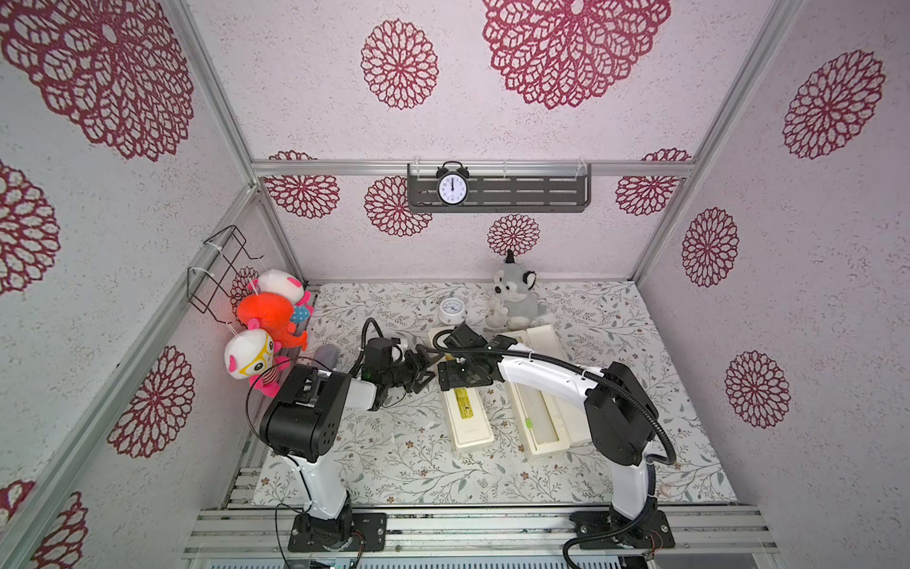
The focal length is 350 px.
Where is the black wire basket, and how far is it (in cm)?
(218, 255), 79.4 cm
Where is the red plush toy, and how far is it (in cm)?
(272, 311), 89.0 cm
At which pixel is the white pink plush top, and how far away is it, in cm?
(282, 283), 96.5 cm
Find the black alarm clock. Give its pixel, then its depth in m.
(451, 183), 0.911 m
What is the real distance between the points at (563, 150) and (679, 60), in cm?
29.0
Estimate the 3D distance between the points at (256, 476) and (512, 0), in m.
1.182
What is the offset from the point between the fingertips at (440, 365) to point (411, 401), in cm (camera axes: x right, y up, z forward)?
-8.0, -9.8, 0.1
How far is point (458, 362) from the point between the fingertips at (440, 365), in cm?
13.6
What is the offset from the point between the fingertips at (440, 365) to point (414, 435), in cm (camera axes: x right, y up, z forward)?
-6.5, -16.7, -5.9
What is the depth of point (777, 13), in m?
0.705
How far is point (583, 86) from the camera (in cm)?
82.0
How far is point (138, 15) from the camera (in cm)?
63.1
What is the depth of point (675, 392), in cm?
97.2
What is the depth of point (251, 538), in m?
0.761
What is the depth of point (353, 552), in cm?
72.8
